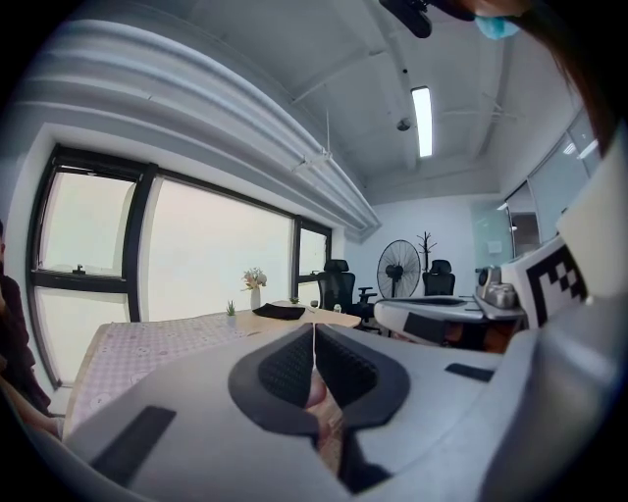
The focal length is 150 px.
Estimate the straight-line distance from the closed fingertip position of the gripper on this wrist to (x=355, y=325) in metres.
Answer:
0.924

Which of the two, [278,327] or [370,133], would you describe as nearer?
[278,327]

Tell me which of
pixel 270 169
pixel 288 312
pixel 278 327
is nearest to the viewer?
pixel 278 327

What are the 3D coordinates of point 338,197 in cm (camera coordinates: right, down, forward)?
(33.0, -71.8, 191.6)

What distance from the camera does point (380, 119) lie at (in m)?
1.772

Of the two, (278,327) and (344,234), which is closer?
(278,327)

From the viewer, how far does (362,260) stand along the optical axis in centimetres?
336.7

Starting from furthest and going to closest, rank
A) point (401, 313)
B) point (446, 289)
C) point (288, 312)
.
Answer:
1. point (446, 289)
2. point (288, 312)
3. point (401, 313)

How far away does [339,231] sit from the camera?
8.935 feet

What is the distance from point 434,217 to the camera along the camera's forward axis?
2607 mm

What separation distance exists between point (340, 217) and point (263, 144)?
1842mm

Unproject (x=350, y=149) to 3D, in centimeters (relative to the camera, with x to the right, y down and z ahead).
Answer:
(74.4, -202.7, 257.6)

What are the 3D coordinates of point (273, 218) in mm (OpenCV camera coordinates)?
(-511, -414, 1821)

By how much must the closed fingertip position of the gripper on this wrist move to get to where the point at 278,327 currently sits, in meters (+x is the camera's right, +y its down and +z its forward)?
(-0.214, 0.399, 0.684)

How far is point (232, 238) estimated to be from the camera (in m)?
1.367

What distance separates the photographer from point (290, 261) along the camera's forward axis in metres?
2.012

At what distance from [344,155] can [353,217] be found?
4.406 feet

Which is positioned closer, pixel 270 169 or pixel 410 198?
pixel 270 169

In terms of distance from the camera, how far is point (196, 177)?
1.008m

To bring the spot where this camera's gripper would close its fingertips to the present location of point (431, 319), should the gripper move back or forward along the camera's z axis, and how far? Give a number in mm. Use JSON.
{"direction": "back", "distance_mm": 24}

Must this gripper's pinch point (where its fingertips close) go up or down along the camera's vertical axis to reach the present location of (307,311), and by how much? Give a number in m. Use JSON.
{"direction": "down", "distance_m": 0.434}

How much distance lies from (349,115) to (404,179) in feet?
6.793

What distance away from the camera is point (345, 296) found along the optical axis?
76.12 inches

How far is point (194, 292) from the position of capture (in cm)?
104.4

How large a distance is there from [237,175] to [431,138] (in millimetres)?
2498

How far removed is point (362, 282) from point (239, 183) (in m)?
3.082

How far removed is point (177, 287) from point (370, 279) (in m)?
3.327
